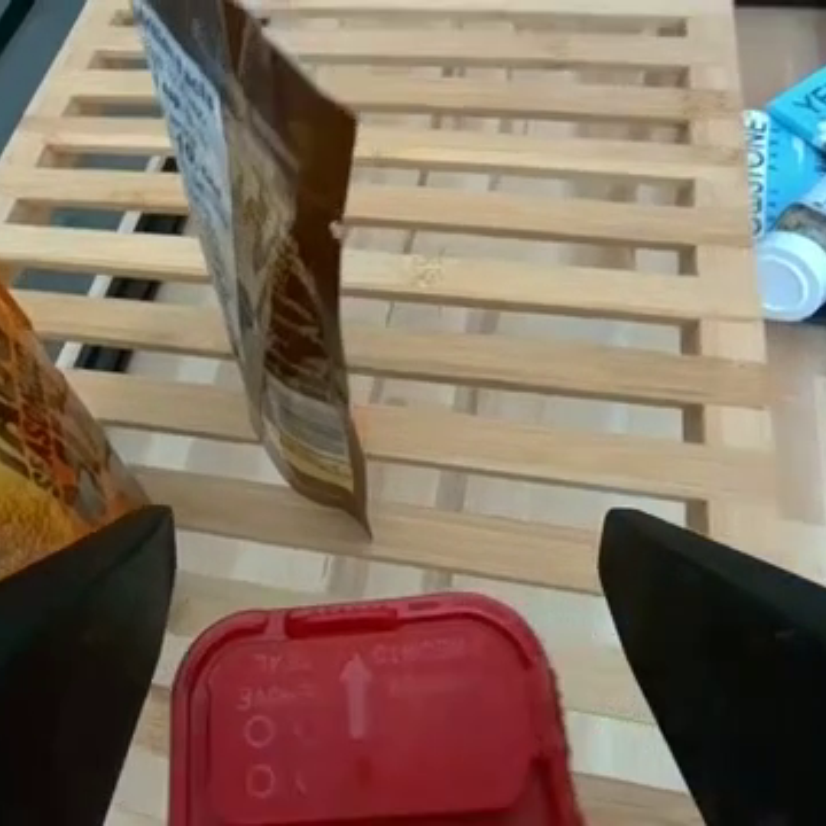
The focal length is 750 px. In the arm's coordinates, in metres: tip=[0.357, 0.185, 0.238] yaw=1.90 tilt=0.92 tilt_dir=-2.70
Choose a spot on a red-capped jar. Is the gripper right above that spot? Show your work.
Red-capped jar: pixel (365, 705)
Spot straight below the gripper: (396, 670)
Offset right in the picture ≈ -0.001 m
Offset up in the picture ≈ -0.025 m
Picture right, in the arm's axes = (cos(yaw), sin(yaw)) = (cos(1.90), sin(1.90)) = (-0.323, 0.946)
Picture up, in the arm's axes = (-sin(yaw), cos(yaw)) = (-0.946, -0.323)
Move = offset right × picture right + offset up × picture up = -0.001 × (-0.323, 0.946) + (-0.025) × (-0.946, -0.323) = (0.024, 0.007) m
New position = tip + move = (0.357, 0.185) + (0.024, 0.007) = (0.381, 0.192) m
Length of the move = √(0.024² + 0.007²) = 0.025 m
Lined up (within 0.02 m)? 0.025 ≥ 0.02, so no
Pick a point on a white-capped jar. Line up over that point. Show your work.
White-capped jar: pixel (824, 230)
Spot straight below the gripper: (396, 670)
Offset right in the picture ≈ 0.216 m
Offset up in the picture ≈ 0.223 m
Picture right, in the arm's axes = (cos(yaw), sin(yaw)) = (cos(1.90), sin(1.90)) = (-0.323, 0.946)
Picture up, in the arm's axes = (-sin(yaw), cos(yaw)) = (-0.946, -0.323)
Move = offset right × picture right + offset up × picture up = 0.216 × (-0.323, 0.946) + 0.223 × (-0.946, -0.323) = (-0.281, 0.132) m
New position = tip + move = (0.357, 0.185) + (-0.281, 0.132) = (0.076, 0.317) m
Length of the move = √((-0.281)² + 0.132²) = 0.310 m
Lined up already (within 0.02 m)? 0.310 ≥ 0.02, so no
